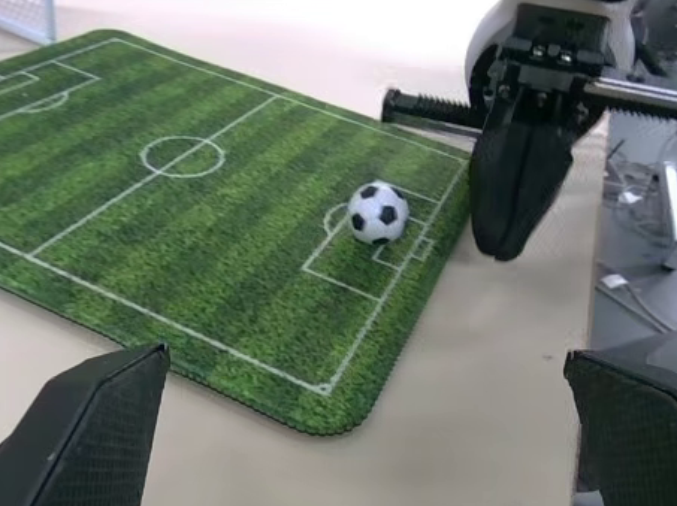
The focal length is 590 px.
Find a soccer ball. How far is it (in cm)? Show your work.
Position in the image: (377, 205)
Endpoints: (370, 244), (385, 183)
Span in pixels = sqrt((385 - 370)**2 + (244 - 183)**2) = 63 px
Physical span ~ 2.3 cm
Distance from the camera = focal length * physical span / span in pixels = 590 * 2.3 / 63 = 21.5 cm
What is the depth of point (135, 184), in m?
0.227
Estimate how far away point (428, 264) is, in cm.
21.9
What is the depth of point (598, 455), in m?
0.094
